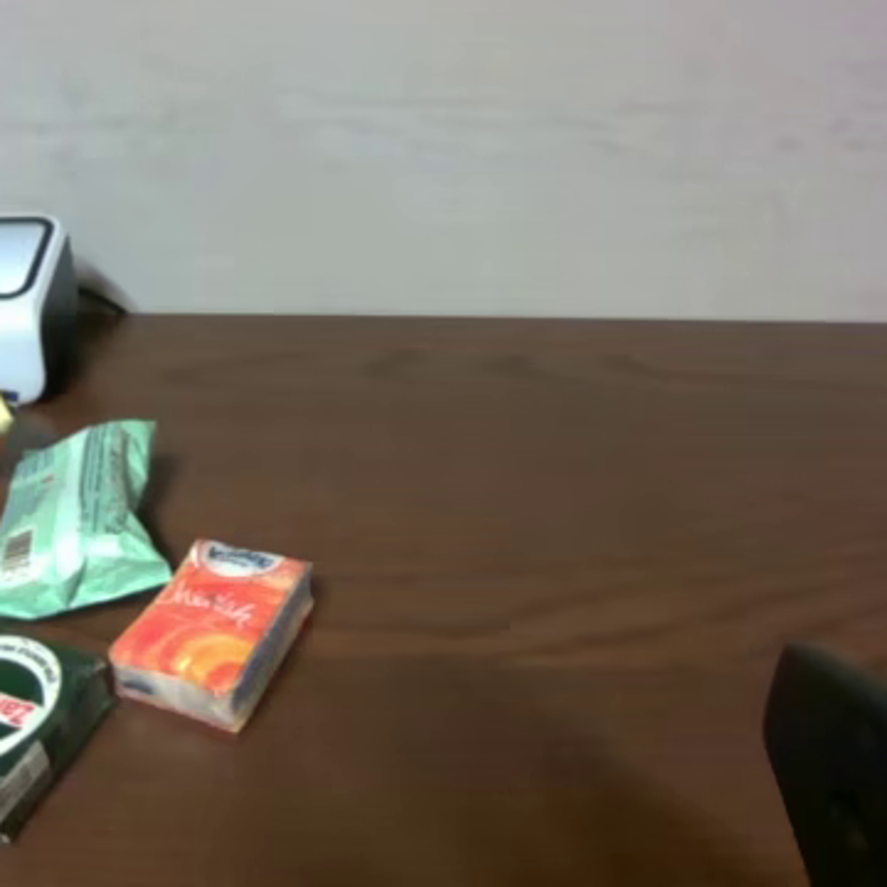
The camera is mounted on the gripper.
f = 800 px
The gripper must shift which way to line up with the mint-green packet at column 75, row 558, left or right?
Left.
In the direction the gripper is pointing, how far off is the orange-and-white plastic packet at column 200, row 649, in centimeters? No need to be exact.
Approximately 16cm.
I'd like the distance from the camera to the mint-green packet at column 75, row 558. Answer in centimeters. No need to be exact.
Approximately 33cm.
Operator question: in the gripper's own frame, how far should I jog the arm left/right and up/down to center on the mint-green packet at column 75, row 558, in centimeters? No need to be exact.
Left 11cm / down 11cm.
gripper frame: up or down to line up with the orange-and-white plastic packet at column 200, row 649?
Down.
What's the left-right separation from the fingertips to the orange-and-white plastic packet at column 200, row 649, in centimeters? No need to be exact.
Left 5cm.
